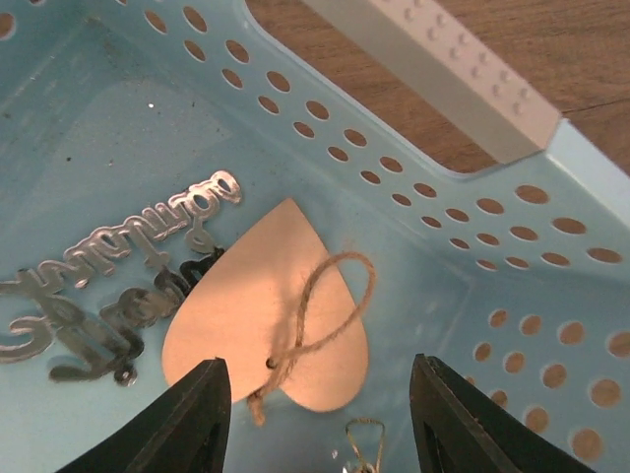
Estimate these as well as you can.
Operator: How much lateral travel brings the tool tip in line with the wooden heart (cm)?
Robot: 3.0 left
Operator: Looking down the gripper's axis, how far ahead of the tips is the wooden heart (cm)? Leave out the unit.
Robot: 4.3
